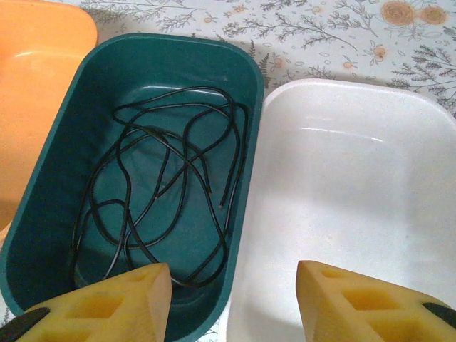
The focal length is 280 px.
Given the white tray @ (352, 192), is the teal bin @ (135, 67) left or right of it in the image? left
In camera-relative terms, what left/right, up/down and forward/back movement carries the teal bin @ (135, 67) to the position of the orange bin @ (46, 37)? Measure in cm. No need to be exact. left by 11cm, up by 5cm, forward by 3cm
